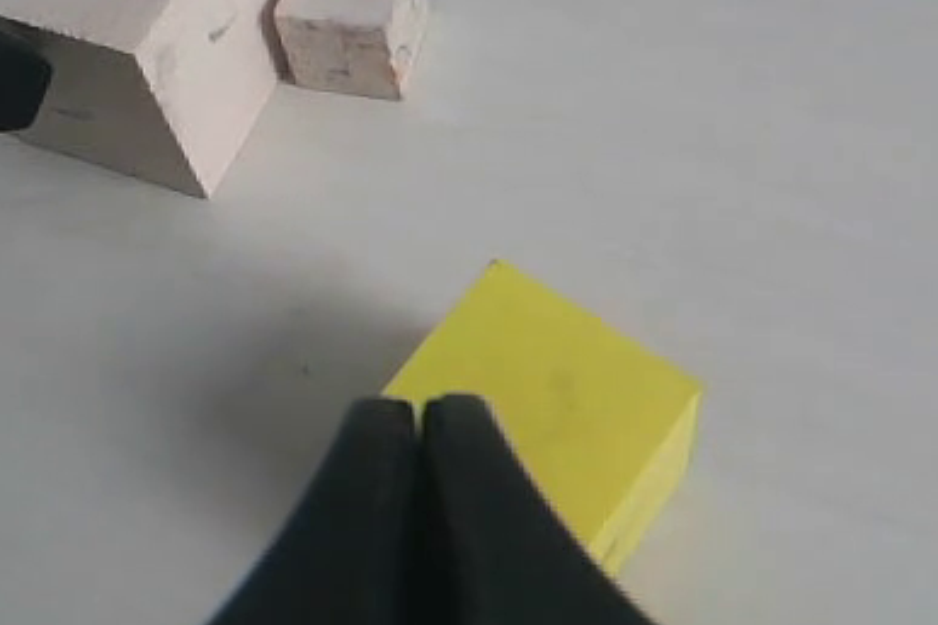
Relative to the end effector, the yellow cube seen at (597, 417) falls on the right.
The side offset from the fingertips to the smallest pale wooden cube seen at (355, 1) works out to 0.5 in to the left.
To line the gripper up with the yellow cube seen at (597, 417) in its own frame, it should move 1.8 in to the right and 3.1 in down.
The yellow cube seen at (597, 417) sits 10.8 in from the camera.
